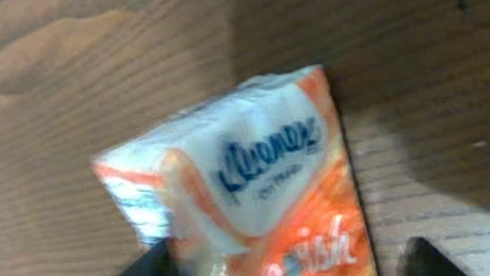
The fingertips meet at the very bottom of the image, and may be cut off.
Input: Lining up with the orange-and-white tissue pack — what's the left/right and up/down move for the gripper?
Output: left 0.4 inches and up 0.8 inches
